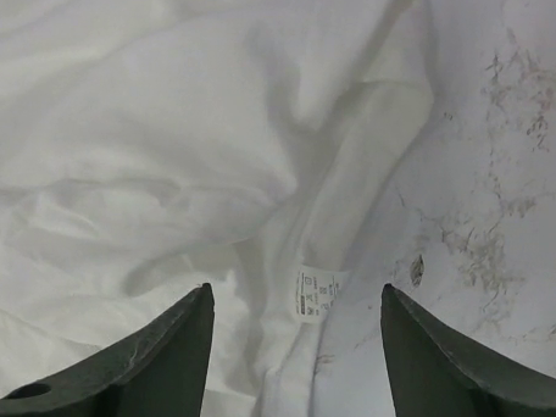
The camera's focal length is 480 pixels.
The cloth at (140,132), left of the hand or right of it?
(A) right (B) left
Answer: (B) left
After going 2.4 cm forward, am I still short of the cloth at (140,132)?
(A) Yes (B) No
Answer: (A) Yes
